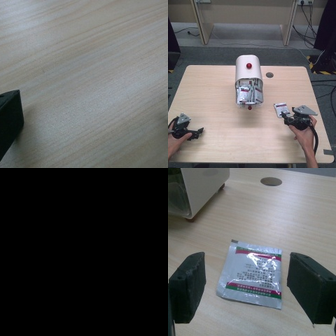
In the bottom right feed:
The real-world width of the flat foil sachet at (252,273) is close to 7 cm.
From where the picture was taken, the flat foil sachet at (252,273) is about 17 cm away.
